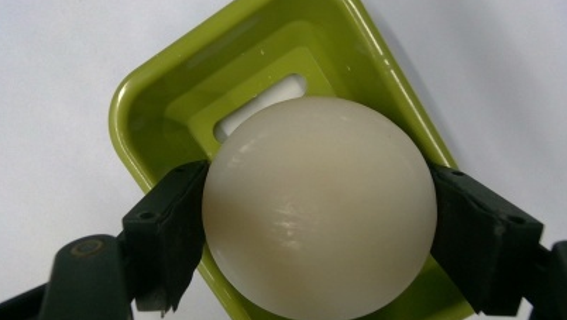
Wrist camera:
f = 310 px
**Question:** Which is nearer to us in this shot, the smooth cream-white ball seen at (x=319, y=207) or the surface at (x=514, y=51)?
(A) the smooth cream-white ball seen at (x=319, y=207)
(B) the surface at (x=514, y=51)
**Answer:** (A) the smooth cream-white ball seen at (x=319, y=207)

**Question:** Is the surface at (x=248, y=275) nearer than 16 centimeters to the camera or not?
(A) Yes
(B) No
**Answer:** (A) Yes

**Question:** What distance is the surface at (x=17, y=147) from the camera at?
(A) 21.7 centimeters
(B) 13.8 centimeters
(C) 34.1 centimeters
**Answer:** (B) 13.8 centimeters

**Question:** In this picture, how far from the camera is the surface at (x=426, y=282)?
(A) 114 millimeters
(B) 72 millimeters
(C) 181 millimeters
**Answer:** (A) 114 millimeters

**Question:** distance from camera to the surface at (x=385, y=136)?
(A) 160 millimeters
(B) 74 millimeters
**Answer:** (B) 74 millimeters

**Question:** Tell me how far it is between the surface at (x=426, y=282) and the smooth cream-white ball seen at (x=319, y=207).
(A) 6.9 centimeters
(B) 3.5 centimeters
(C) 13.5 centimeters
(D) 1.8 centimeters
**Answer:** (A) 6.9 centimeters

